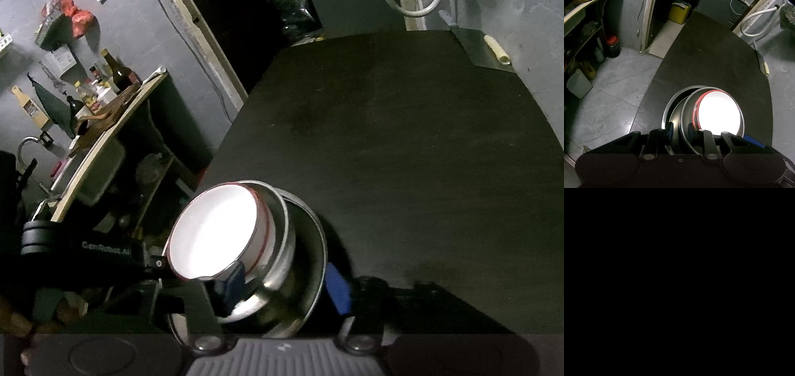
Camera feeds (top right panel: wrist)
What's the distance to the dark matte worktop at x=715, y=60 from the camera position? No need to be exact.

approx. 0.30m

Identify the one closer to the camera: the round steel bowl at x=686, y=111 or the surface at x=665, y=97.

the round steel bowl at x=686, y=111

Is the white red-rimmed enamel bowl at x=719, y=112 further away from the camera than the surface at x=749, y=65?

no

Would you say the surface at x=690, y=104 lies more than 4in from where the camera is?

yes

